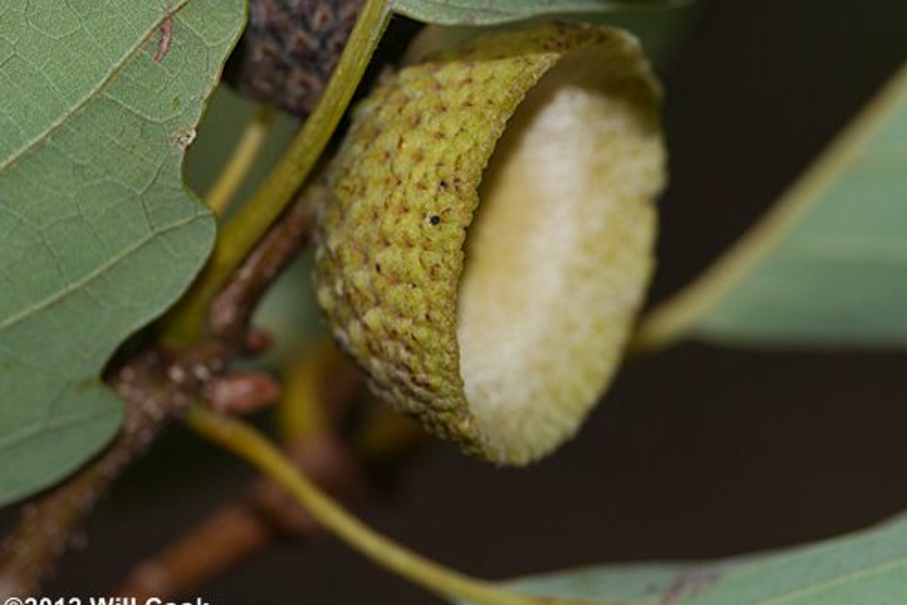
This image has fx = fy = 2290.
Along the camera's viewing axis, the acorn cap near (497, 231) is 110 millimeters out.
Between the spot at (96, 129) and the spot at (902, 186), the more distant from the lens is the spot at (902, 186).
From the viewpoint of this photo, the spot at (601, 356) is 108 millimeters away.
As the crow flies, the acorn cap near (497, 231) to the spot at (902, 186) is 34 millimeters.
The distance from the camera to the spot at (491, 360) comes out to 105 millimeters.
